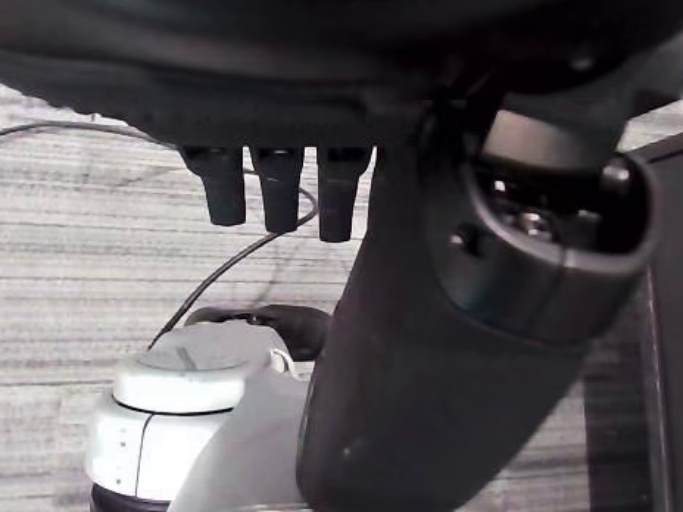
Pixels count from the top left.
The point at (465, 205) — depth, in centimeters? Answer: 5.3
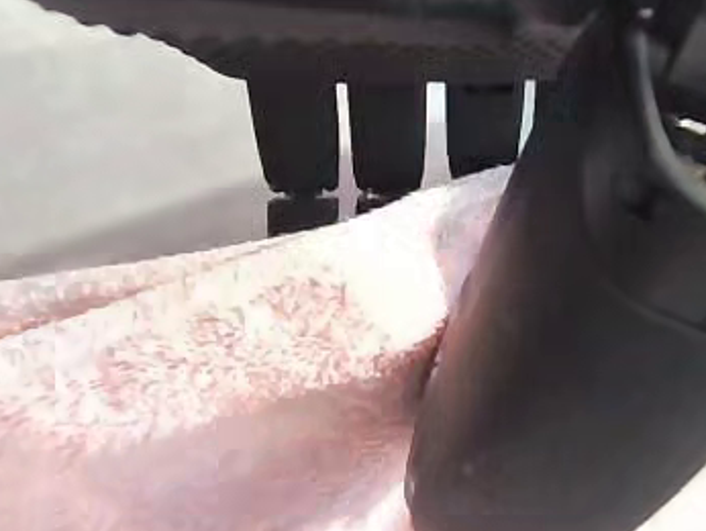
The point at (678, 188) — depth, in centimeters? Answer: 4.4
